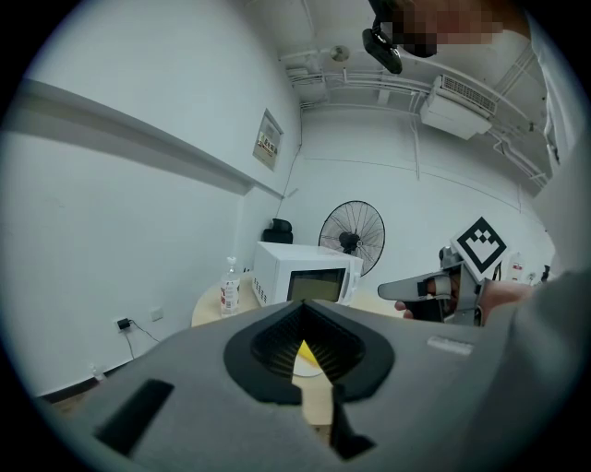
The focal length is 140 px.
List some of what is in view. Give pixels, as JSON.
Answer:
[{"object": "corn cob", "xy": [307, 350]}]

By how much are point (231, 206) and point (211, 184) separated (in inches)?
11.43

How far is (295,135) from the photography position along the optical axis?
1846 millimetres

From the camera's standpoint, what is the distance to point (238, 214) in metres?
1.35

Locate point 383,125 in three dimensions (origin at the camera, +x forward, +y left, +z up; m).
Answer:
(1.560, -1.267, 1.609)

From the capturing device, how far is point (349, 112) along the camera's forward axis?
5.526 feet

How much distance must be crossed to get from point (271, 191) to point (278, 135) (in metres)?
0.71

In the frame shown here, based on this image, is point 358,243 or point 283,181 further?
point 283,181

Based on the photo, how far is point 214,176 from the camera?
989 mm

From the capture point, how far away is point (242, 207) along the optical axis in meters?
1.38

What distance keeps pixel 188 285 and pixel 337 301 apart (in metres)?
1.09

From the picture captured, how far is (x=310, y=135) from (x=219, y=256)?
2098mm

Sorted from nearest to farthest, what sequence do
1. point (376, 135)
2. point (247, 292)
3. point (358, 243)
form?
point (247, 292)
point (358, 243)
point (376, 135)

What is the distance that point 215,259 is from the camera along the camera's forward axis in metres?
1.15

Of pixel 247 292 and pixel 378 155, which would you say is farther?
pixel 378 155

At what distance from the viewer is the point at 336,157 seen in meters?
1.79

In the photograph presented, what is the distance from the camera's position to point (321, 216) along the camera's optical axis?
6.065 ft

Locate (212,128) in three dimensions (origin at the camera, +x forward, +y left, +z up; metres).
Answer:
(0.701, 0.557, 0.695)
